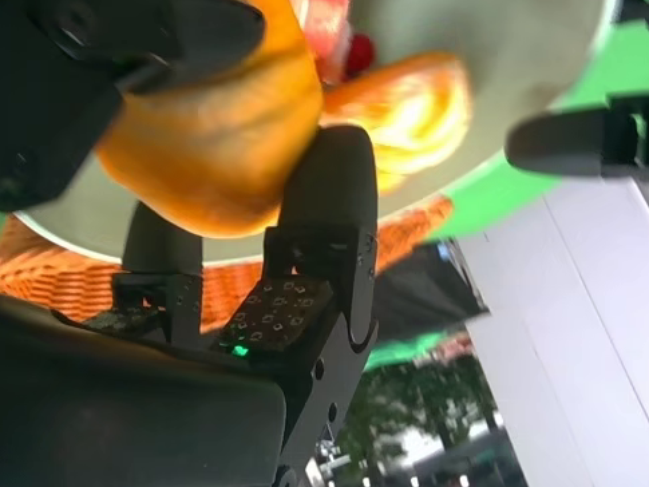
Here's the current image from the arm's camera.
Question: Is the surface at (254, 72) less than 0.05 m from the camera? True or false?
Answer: false

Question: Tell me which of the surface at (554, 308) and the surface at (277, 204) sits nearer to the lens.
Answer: The surface at (277, 204) is the nearer one.

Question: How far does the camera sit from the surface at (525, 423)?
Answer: Looks like 2.50 m.

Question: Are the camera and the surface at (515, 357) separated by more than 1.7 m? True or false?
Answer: true

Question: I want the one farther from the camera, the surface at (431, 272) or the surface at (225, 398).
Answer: I'd go with the surface at (431, 272).

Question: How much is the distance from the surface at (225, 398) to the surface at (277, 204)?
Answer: Roughly 0.07 m.

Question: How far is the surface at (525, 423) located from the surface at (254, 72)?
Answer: Estimated: 2.73 m.

